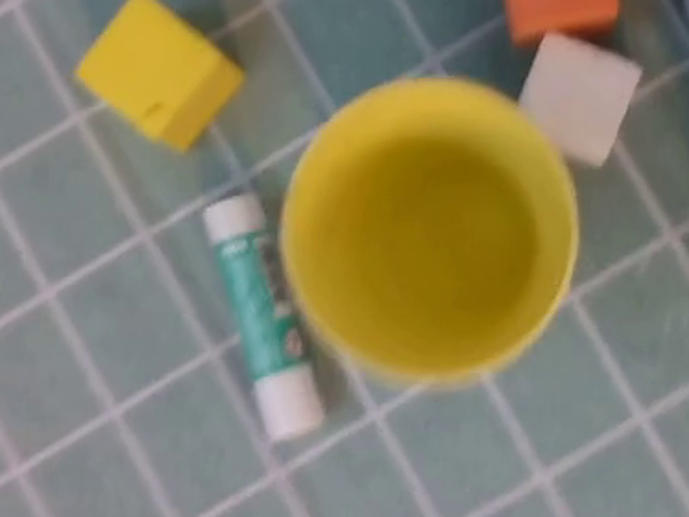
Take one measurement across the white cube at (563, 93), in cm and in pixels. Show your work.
True size: about 3.3 cm
Edge pixels: (527, 79), (623, 118)
Apparent size = sqrt((623 - 527)^2 + (118 - 79)^2) = 104 px
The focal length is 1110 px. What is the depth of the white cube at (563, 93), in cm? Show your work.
Depth = focal length * true size / apparent size = 1110 * 3.3 / 104 = 35.2 cm
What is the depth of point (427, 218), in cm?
36.4
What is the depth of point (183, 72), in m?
0.36
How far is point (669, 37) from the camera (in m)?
0.39
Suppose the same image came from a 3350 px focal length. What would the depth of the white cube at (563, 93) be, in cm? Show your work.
Depth = focal length * true size / apparent size = 3350 * 3.3 / 104 = 106.3 cm
